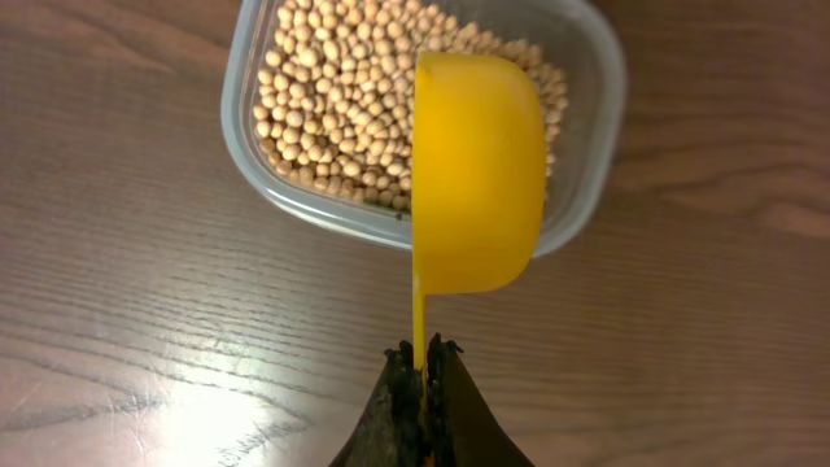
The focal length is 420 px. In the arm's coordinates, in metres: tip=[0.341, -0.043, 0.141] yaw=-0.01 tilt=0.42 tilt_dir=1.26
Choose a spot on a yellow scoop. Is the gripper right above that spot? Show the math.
Yellow scoop: at (480, 127)
Spot straight below the gripper: (378, 284)
Gap right in the image ≈ 0.015 m
Gap up in the image ≈ 0.058 m
Image right, in the arm's axes = (cos(yaw), sin(yaw)) = (cos(-0.01), sin(-0.01)) = (1.000, -0.010)
Image up, in the arm's axes = (-sin(yaw), cos(yaw)) = (0.010, 1.000)
Move = gap right × image right + gap up × image up = 0.015 × (1.000, -0.010) + 0.058 × (0.010, 1.000) = (0.016, 0.058) m
New position = tip + move = (0.341, -0.043) + (0.016, 0.058) = (0.357, 0.015) m
Length of the move = √(0.016² + 0.058²) = 0.060 m
Lined up (within 0.02 m)? 0.060 ≥ 0.02, so no
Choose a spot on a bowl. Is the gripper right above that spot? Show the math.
Bowl: at (563, 25)
Spot straight below the gripper: (378, 284)
Gap right in the image ≈ 0.077 m
Gap up in the image ≈ 0.123 m
Image right, in the arm's axes = (cos(yaw), sin(yaw)) = (cos(-0.01), sin(-0.01)) = (1.000, -0.010)
Image up, in the arm's axes = (-sin(yaw), cos(yaw)) = (0.010, 1.000)
Move = gap right × image right + gap up × image up = 0.077 × (1.000, -0.010) + 0.123 × (0.010, 1.000) = (0.078, 0.122) m
New position = tip + move = (0.341, -0.043) + (0.078, 0.122) = (0.419, 0.079) m
Length of the move = √(0.078² + 0.122²) = 0.145 m
Lined up (within 0.02 m)? 0.145 ≥ 0.02, so no
